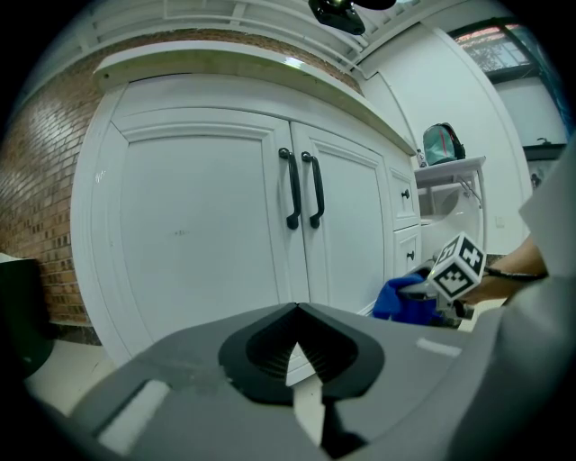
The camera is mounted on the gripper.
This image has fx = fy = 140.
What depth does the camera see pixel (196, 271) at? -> approx. 13.7 centimeters
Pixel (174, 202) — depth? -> approx. 12.4 centimeters
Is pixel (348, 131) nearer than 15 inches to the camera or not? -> yes
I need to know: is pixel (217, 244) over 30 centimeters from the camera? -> no
